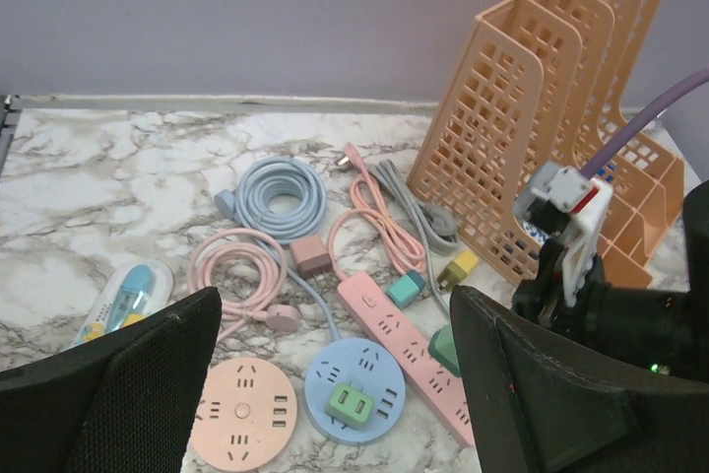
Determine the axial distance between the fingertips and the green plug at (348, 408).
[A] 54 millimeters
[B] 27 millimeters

A

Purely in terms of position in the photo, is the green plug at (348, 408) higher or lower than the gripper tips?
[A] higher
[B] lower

B

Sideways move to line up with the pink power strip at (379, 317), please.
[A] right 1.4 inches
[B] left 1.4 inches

A

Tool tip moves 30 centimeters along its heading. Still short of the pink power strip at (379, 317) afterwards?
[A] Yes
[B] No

B

